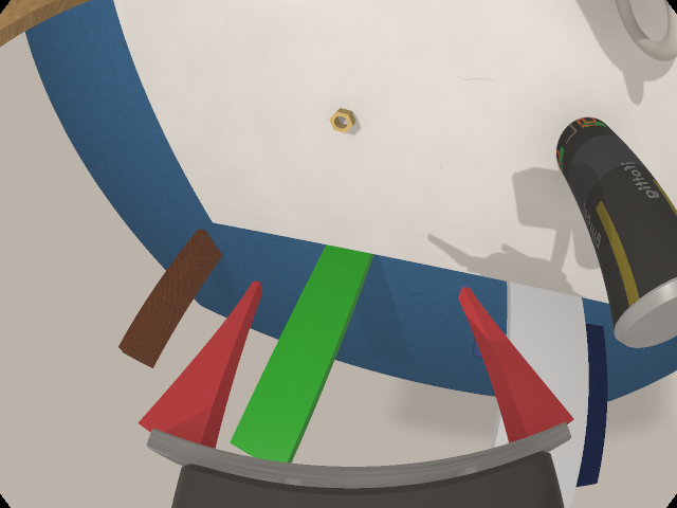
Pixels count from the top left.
Question: What's the camera depth reading for the can at (613, 230)? Report lengths in cm. Tell me briefly.
Answer: Close to 6.4cm.

Question: Work out how far point (191, 108) is from the camera's viewpoint. Report lengths in cm. Answer in a sentence.
Answer: The camera is 20.8cm from point (191, 108).

Question: In terms of distance from the camera, by what margin does point (224, 228) exceed point (536, 89)? Report lengths in cm. Tell me briefly.
Answer: Around 194.1cm, I think.

Question: Going by depth from the camera, is point (304, 264) the nearer one relative to the nut at (339, 124)?
Answer: Nope

Question: Which is the more faraway one, point (438, 62) or point (285, 276)? Answer in a sentence.
Answer: I'd go with point (285, 276).

Question: Let me know the depth of point (443, 342). Report lengths in cm. Answer in a sentence.
Answer: The depth is 226.1cm.

